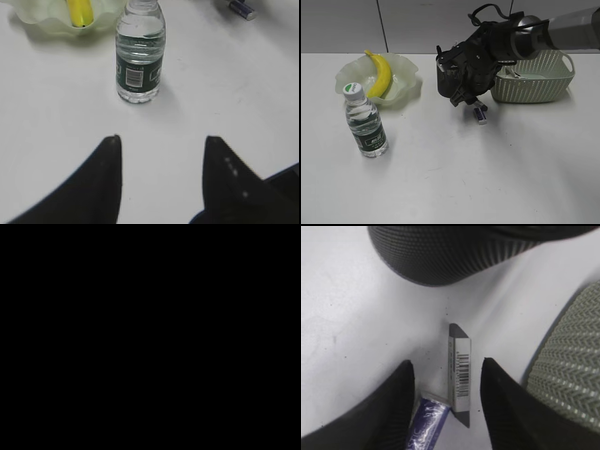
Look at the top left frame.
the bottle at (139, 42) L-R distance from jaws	0.02 m to the left
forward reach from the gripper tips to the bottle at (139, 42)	0.25 m
